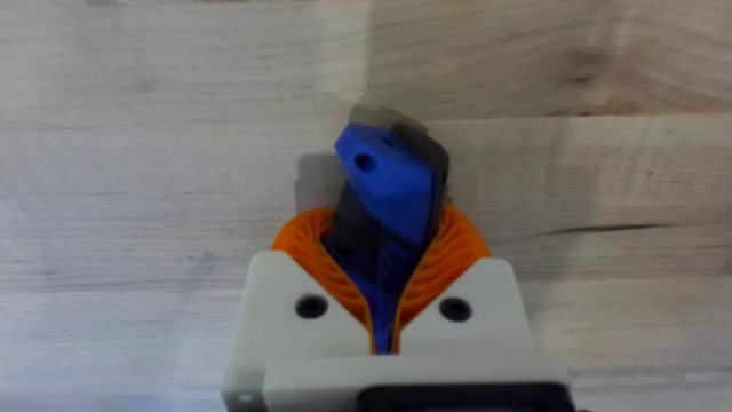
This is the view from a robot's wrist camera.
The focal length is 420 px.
Question: Measured from the camera, is the spot at (x=209, y=345) farther than the spot at (x=350, y=227)?
1) Yes 2) No
Answer: 1

Question: Which is further off, the spot at (x=136, y=383) or the spot at (x=230, y=207)?
1) the spot at (x=136, y=383) 2) the spot at (x=230, y=207)
Answer: 1

Question: Tell me how far into the scene the spot at (x=650, y=339) sits, measured from the camera.
1) 26.2 cm 2) 71.4 cm 3) 117.7 cm 4) 43.2 cm
Answer: 1

Question: Camera distance of the spot at (x=181, y=183)?
1) 43.3 cm 2) 91.0 cm 3) 9.8 cm 4) 20.6 cm
Answer: 4

